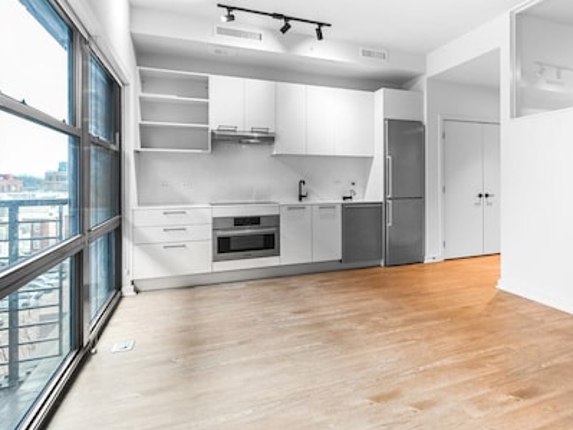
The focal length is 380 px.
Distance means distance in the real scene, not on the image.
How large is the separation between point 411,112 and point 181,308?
377 centimetres

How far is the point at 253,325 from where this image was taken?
10.9 feet

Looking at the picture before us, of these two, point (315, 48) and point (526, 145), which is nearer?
point (526, 145)

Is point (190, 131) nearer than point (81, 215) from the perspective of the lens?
No

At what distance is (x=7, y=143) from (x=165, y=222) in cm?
267

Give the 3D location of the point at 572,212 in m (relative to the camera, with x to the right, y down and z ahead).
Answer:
(2.58, -0.01, 3.03)

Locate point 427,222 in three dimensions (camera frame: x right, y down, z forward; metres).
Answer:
(2.05, 0.10, 5.24)

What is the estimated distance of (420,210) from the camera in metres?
5.20

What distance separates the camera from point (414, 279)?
4.45 meters

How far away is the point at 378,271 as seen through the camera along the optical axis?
16.4ft

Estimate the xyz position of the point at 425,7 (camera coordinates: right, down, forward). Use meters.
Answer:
(1.47, -2.18, 3.62)

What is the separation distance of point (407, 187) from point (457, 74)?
5.64 ft

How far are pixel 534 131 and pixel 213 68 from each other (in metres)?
3.95

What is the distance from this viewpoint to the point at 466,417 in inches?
72.7

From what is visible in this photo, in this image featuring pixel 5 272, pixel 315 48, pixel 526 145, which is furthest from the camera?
pixel 315 48

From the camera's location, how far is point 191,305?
13.0ft

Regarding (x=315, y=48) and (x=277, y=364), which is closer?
(x=277, y=364)

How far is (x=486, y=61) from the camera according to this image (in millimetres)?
4141

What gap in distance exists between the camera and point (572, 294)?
3.09 metres

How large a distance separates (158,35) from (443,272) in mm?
4318

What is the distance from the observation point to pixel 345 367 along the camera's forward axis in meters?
2.47

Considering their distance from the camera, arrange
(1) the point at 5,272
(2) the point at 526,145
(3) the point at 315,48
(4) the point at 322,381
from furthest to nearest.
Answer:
(3) the point at 315,48 > (2) the point at 526,145 > (4) the point at 322,381 > (1) the point at 5,272

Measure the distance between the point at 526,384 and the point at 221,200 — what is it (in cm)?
397
